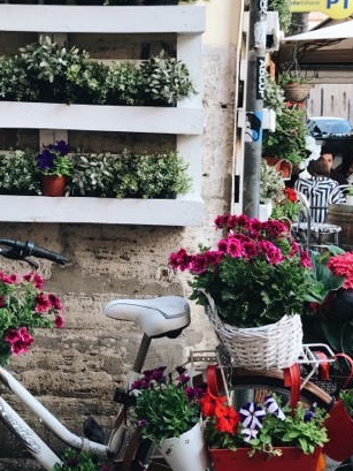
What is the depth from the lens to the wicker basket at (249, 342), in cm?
296.3
